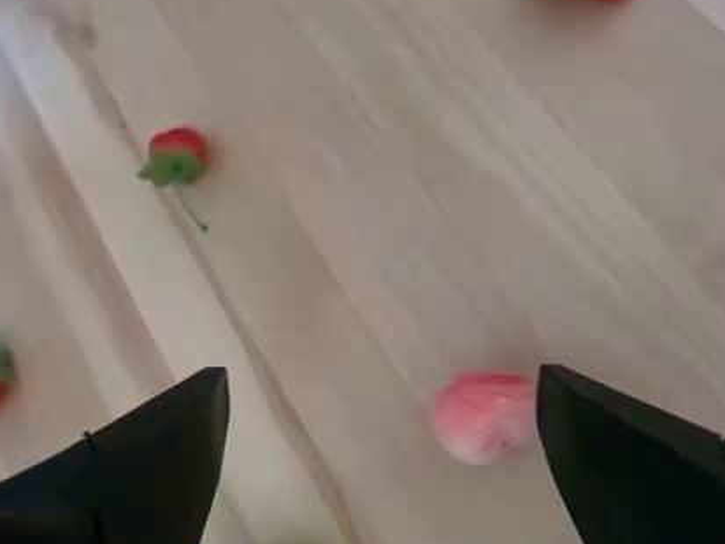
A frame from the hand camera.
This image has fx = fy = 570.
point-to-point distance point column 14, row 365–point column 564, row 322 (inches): 11.4
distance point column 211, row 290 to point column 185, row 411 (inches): 6.7
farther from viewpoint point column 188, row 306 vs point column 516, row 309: point column 188, row 306
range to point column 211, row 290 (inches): 9.6
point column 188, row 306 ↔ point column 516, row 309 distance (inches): 5.6
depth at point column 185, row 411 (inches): 3.2
